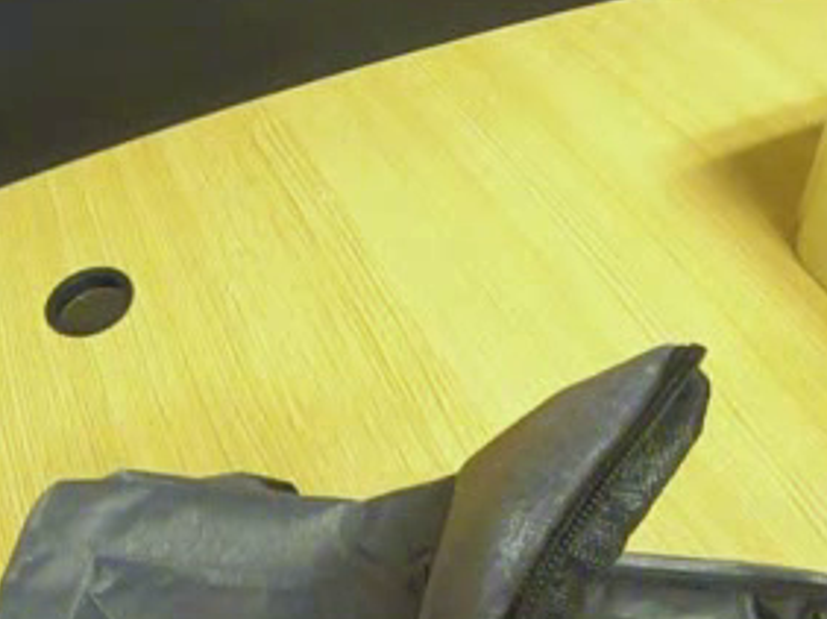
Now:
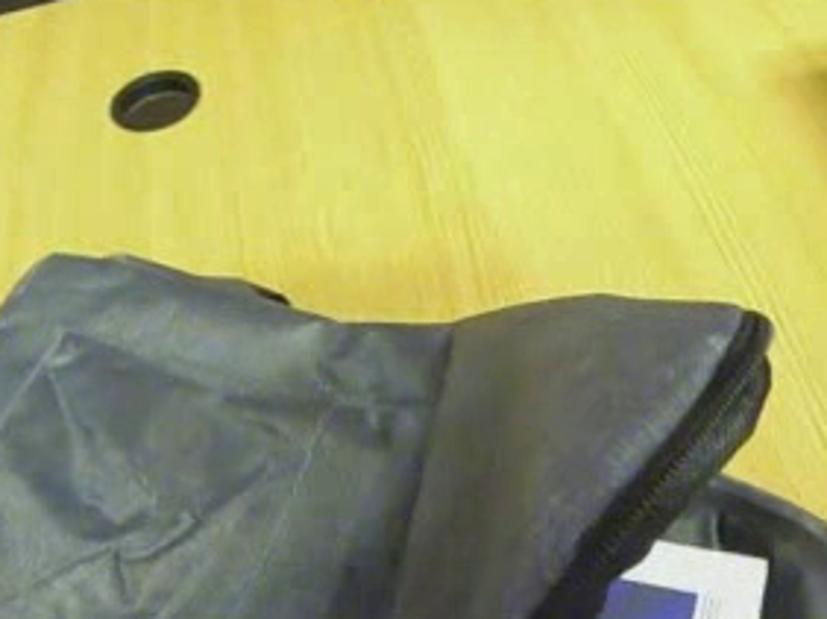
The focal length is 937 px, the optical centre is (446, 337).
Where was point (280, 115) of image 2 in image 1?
[216, 297]
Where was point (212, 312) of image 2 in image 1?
[235, 514]
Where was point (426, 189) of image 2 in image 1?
[383, 346]
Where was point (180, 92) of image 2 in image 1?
[111, 288]
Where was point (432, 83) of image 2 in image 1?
[356, 238]
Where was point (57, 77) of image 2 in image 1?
out of view
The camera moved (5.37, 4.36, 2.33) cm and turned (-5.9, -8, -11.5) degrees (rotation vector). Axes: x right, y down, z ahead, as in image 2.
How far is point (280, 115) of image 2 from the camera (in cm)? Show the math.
Same point in image 1: (216, 297)
Lens distortion: too large to triangulate
Depth by eye ≈ 54.7 cm
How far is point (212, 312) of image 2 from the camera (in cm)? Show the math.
Same point in image 1: (235, 514)
Lens distortion: too large to triangulate
Depth by eye ≈ 41.8 cm
